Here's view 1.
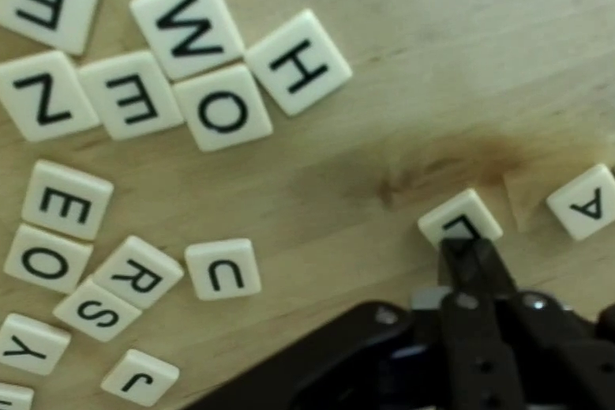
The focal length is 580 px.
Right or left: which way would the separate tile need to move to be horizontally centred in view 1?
Right

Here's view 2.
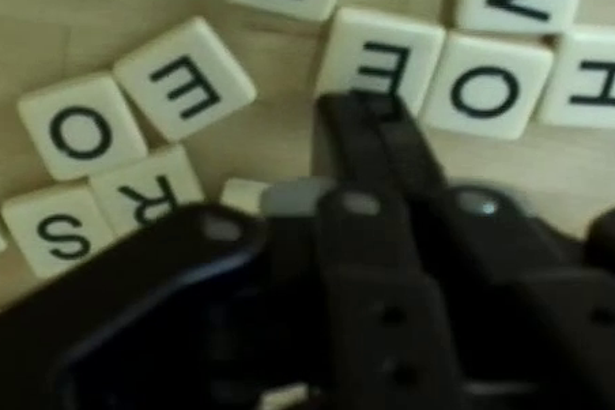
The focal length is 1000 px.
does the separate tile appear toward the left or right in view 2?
Left

